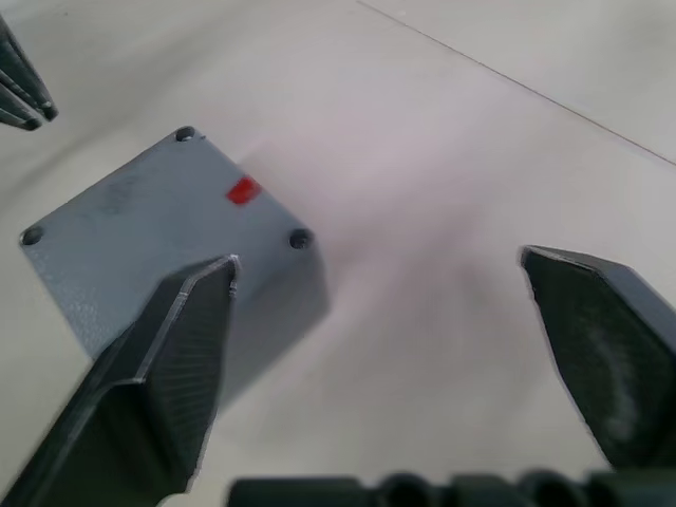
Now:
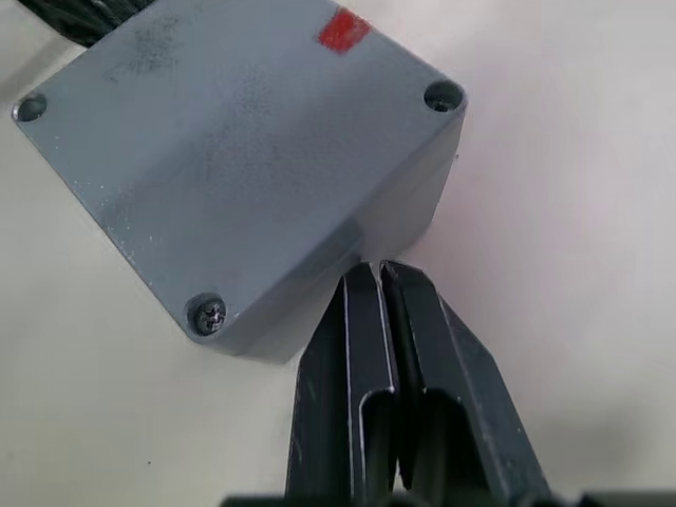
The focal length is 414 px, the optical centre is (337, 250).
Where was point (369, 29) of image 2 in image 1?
[261, 190]
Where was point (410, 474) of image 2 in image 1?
on the gripper
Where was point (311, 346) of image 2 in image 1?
on the gripper
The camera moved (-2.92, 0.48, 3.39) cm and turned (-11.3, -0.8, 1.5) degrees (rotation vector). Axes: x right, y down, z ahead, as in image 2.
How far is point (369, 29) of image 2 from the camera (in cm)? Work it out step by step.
Same point in image 1: (261, 190)
Lens distortion: small
With the camera's turn undone = (261, 190) rotated by (11.3, 0.8, -1.5) degrees = (261, 105)
Shift in x = 261 - 369 = -108 px
Pixels from centre = 261 - 337 = -76 px
Depth = (focal length * move right - pixels from centre * move ahead) / shift = (414 * (-2.92) - (-76) * 3.39) / (-108) = (-1208.88 - (-257.64)) / (-108) = -951.24 / (-108) = 8.8 cm
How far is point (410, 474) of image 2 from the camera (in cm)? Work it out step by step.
Same point in image 1: it moves with the camera, so can't triangulate
Estimated depth ~ 6.7 cm
